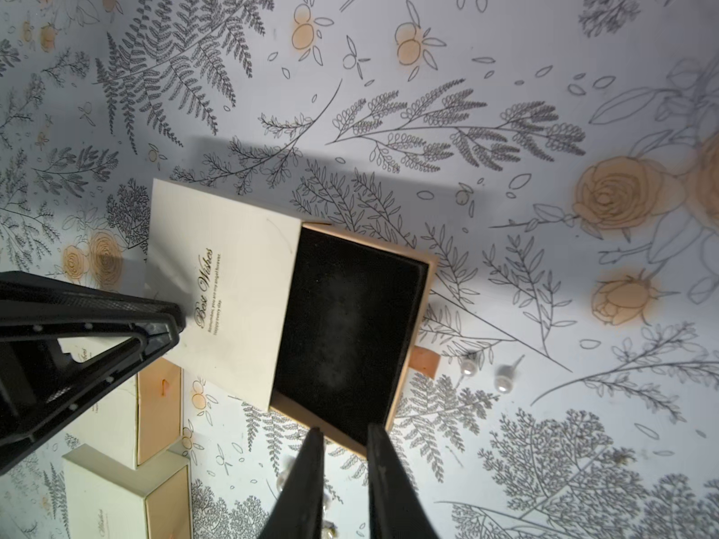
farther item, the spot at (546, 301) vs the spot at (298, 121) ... the spot at (298, 121)
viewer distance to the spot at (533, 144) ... 5.2 inches
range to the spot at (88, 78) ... 8.3 inches
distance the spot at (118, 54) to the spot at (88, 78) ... 1.4 inches
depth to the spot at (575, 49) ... 4.9 inches
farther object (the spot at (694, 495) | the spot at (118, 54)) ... the spot at (118, 54)
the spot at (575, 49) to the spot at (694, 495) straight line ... 6.8 inches
